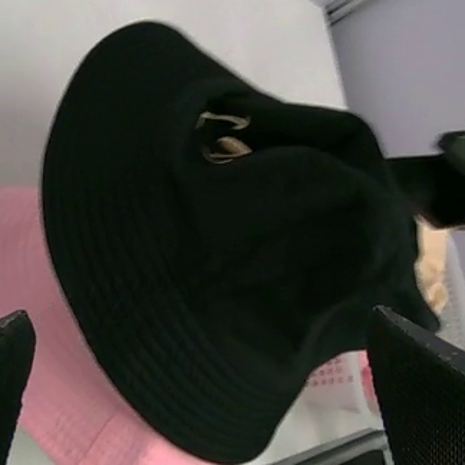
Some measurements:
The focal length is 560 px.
[request] Which has fewer pixel columns between it and the image's right edge: the black hat at column 233, row 228 or the pink hat at column 76, row 415?
[reply] the black hat
[request] To centre the pink hat at column 76, row 415 in the photo, should the pink hat at column 76, row 415 be slid left or right, as seen from the camera?
[reply] right
